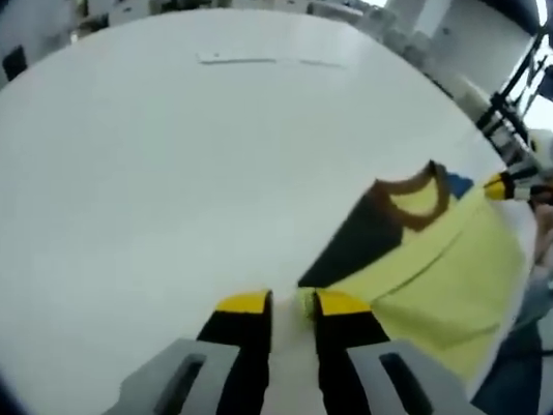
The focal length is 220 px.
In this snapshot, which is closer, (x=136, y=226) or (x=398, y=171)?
(x=136, y=226)

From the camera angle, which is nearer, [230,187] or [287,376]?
[287,376]

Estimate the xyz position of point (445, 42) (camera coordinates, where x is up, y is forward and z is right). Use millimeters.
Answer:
(3122, 2305, 3176)

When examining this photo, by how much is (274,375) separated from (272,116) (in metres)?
0.241

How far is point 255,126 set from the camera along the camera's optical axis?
0.218m

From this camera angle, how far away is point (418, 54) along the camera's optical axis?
209.4cm

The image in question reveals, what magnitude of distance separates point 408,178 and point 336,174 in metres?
0.097

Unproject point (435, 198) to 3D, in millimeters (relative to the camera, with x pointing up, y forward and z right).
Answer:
(9, 212, 189)

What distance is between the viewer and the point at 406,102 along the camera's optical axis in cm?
34.3

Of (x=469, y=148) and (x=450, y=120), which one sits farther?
(x=450, y=120)

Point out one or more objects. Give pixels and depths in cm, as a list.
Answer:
- collar [411, 188]: 21.1 cm

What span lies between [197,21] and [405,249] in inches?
28.83

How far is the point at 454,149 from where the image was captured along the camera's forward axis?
0.298m

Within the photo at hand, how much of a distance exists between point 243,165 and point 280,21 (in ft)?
2.178

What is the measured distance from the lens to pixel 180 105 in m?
0.219

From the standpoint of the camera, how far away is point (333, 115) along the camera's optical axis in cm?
25.6

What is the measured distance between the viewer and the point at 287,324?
0.421 ft

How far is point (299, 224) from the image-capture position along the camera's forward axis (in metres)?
0.168
